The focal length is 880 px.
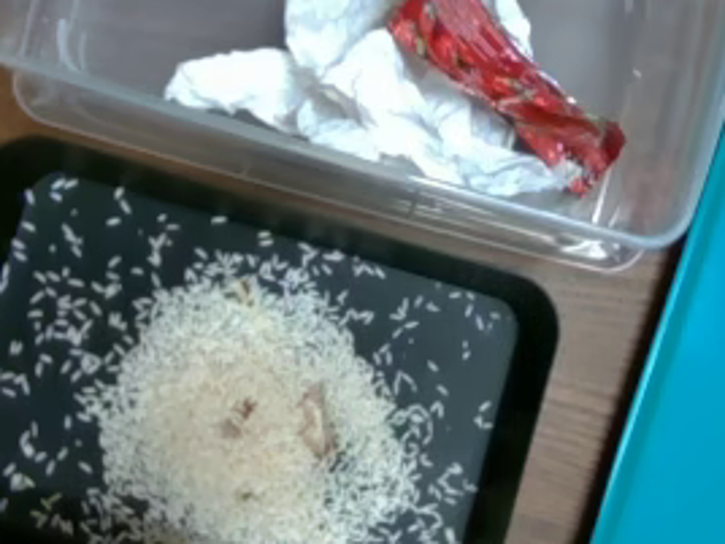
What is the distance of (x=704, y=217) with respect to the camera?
442mm

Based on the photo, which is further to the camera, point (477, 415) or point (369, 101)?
point (477, 415)

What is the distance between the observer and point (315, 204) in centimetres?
43.9

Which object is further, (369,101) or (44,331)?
(44,331)

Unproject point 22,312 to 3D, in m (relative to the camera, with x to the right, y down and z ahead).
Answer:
(-0.161, 0.019, 0.427)

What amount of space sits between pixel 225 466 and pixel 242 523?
0.028 m

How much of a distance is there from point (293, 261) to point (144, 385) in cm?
9.2

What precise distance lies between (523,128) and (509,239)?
5.8 cm

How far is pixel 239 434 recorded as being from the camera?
42.6cm

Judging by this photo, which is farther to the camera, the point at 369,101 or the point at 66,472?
the point at 66,472

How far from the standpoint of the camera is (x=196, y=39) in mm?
439

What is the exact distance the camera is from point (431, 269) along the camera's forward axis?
43.6 centimetres

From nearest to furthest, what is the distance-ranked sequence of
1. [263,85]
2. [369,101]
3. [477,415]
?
[369,101] < [263,85] < [477,415]

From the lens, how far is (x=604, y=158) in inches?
16.47

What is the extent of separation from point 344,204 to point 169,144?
90mm

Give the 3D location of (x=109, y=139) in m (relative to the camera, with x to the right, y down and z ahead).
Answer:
(-0.123, -0.065, 0.433)

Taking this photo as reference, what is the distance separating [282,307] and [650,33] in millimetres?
234

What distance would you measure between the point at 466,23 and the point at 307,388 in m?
0.188

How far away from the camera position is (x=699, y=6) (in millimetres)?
393

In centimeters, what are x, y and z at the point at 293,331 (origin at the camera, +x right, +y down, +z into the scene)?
(-3.3, 2.9, 43.1)

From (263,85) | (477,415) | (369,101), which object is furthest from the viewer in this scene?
(477,415)

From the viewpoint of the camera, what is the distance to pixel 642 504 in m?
0.435

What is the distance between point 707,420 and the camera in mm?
438
